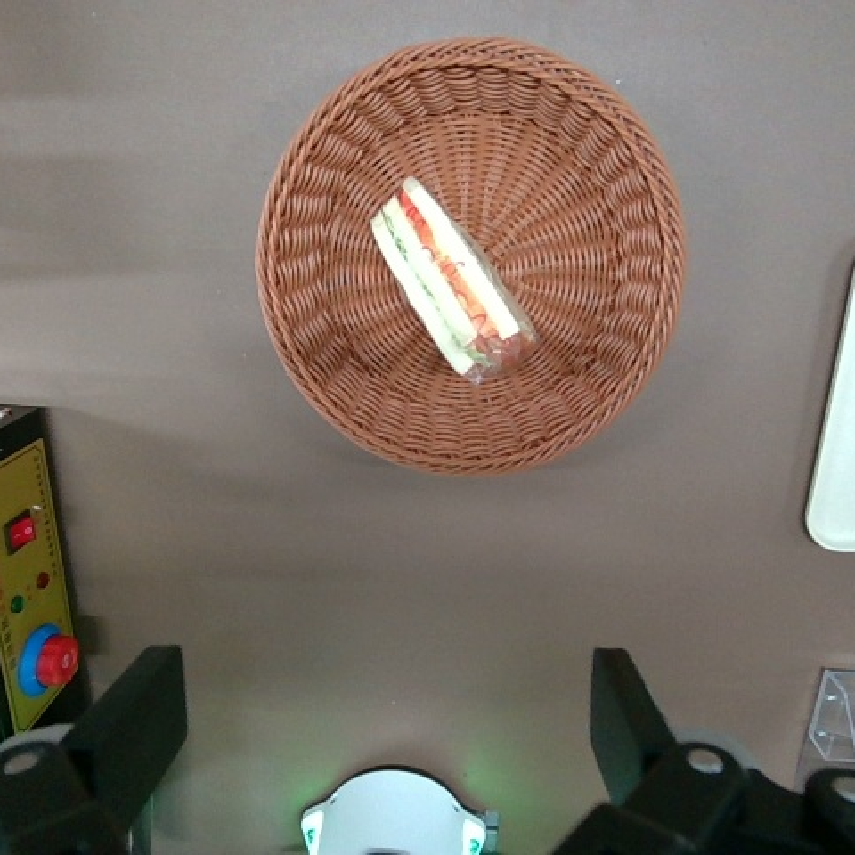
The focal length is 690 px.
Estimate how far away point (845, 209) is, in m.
0.503
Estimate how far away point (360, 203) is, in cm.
50.2
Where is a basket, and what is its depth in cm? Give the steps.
Pixel: (533, 152)
Opposite edges: (470, 40), (470, 472)
Apparent size = 472 - 40 = 432 px
Physical size ~ 28.8 cm
Distance from the camera = focal length * physical size / apparent size = 690 * 28.8 / 432 = 46.0 cm
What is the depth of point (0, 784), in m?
0.099
